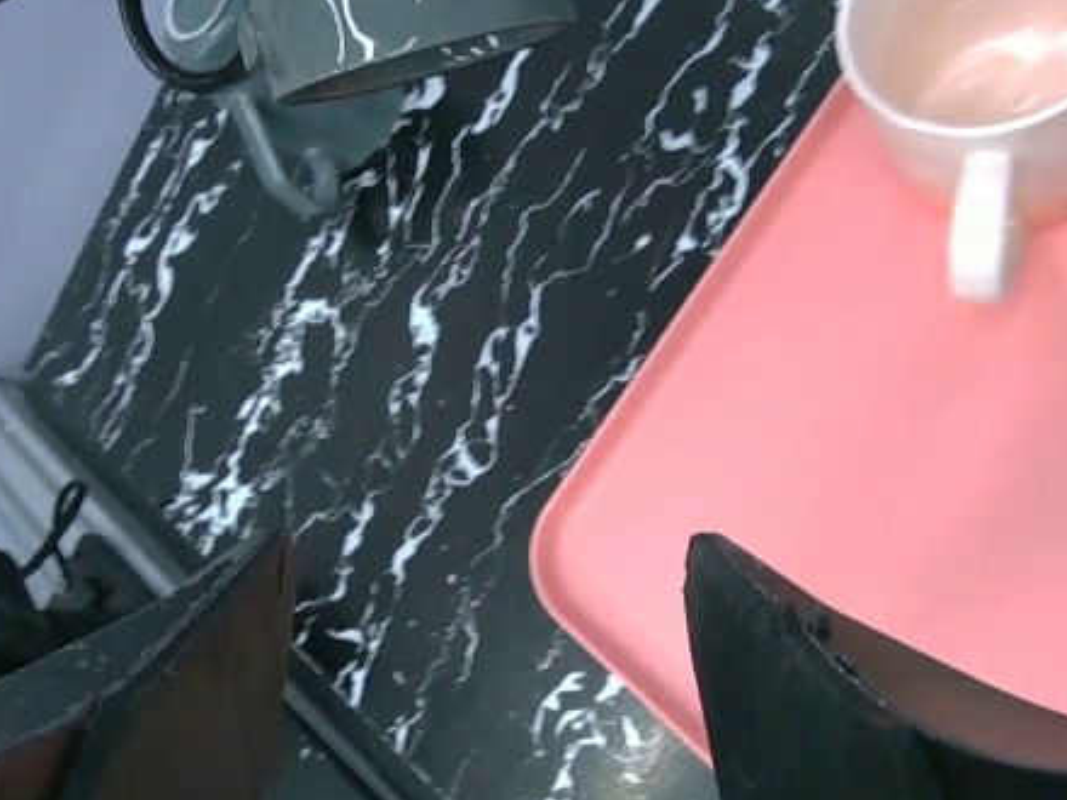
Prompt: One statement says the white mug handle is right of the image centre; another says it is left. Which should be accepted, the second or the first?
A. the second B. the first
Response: B

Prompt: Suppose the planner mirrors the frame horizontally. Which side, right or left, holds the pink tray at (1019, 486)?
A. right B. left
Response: B

